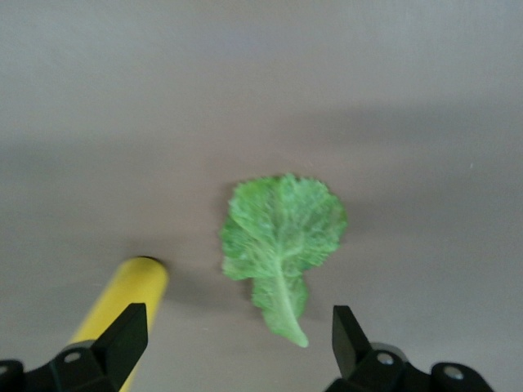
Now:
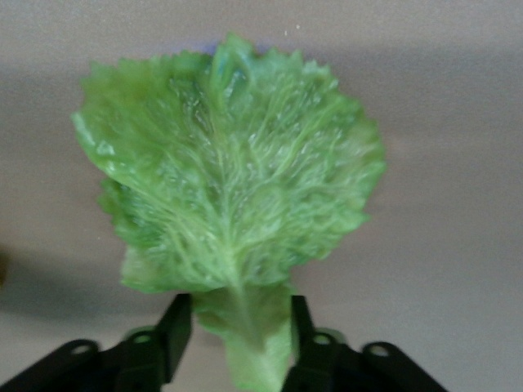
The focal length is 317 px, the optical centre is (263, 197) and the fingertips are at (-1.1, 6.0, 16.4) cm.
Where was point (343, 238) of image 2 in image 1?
[328, 255]
